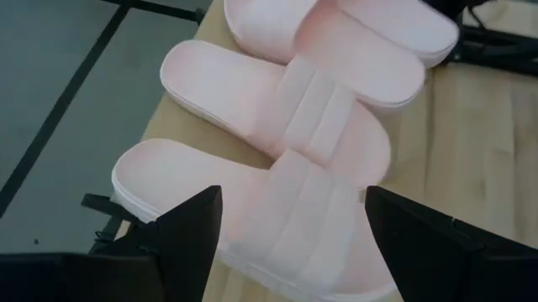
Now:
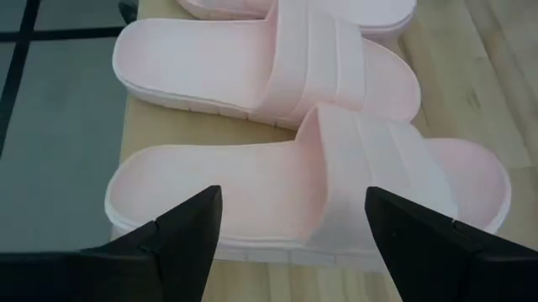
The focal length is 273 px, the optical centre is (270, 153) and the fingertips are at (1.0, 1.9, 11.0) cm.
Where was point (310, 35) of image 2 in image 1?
[306, 93]
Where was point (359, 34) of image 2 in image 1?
[352, 103]
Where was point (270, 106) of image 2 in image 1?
[256, 138]
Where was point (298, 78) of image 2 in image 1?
[281, 124]
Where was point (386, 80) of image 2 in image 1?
[363, 148]
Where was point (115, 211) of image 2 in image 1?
[118, 181]
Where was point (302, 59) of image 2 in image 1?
[291, 110]
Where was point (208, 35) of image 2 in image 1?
[237, 67]
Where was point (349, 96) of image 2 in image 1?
[317, 151]
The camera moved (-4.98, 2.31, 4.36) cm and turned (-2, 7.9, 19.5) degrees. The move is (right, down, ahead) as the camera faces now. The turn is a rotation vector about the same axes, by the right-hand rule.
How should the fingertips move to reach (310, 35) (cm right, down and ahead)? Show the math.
Match in image 1: (306, 93)
Lens distortion: small
Corrected for the turn = (306, 93) rotated by (2, -7.9, -19.5) degrees = (245, 81)
Shift in x = 245 − 310 = -65 px
Pixels from centre = 245 − 270 = -25 px
Depth = (focal length × move right − pixels from centre × move ahead) / shift = (273 × (-4.98) − (-25) × 4.36) / (-65) = (-1359.54 − (-109)) / (-65) = -1250.54 / (-65) = 19.2 cm
Right of the camera = (x − centre x) × depth / focal length = (310 − 270) × 19.2 / 273 = 2.8 cm
Down from the camera = (y − centre y) × depth / focal length = (35 − 153) × 19.2 / 273 = -8.3 cm
From the fingertips = (right, down, depth) − fingertips = (2.8, -8.3, 19.2) − (1.0, 1.9, 11.0) = (1.8, -10.2, 8.2) cm
Would the fingertips close on that exact spot? no
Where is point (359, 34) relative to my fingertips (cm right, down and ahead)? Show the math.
Match in image 1: (352, 103)
Lens distortion: small
Corrected for the turn = (352, 103) rotated by (2, -7.9, -19.5) degrees = (291, 77)
Shift in x = 291 − 359 = -68 px
Pixels from centre = 291 − 270 = 21 px
Depth = (focal length × move right − pixels from centre × move ahead) / shift = (273 × (-4.98) − 21 × 4.36) / (-68) = (-1359.54 − 91.56) / (-68) = -1451.1 / (-68) = 21.3 cm
Right of the camera = (x − centre x) × depth / focal length = (359 − 270) × 21.3 / 273 = 6.9 cm
Down from the camera = (y − centre y) × depth / focal length = (34 − 153) × 21.3 / 273 = -9.3 cm
From the fingertips = (right, down, depth) − fingertips = (6.9, -9.3, 21.3) − (1.0, 1.9, 11.0) = (5.9, -11.2, 10.3) cm
Would the fingertips close on that exact spot? no
